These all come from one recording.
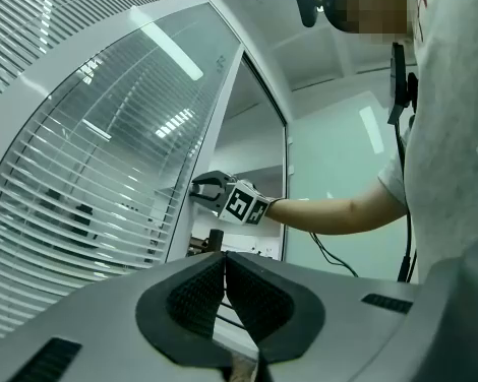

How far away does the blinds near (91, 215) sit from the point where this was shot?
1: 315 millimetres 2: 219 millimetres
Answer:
2
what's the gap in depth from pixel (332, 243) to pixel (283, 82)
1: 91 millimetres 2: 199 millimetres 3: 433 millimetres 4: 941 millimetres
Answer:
4
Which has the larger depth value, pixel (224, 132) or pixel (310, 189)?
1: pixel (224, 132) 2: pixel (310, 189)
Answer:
1
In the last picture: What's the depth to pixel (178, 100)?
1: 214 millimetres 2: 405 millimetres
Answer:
2
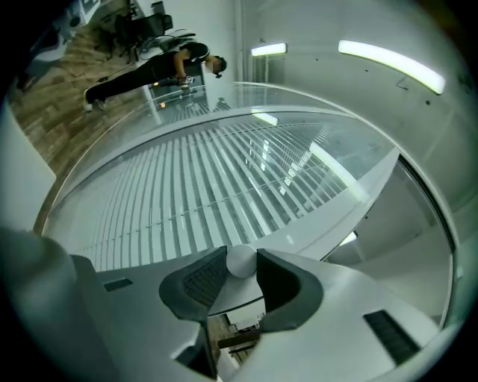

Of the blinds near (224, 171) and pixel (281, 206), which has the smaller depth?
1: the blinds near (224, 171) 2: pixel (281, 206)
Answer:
2
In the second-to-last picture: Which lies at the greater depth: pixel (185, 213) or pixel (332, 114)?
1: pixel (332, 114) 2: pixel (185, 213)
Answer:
1
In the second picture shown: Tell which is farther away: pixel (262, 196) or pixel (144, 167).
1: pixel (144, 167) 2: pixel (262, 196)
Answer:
1
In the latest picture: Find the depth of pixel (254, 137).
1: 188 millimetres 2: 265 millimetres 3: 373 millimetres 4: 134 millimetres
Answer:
2
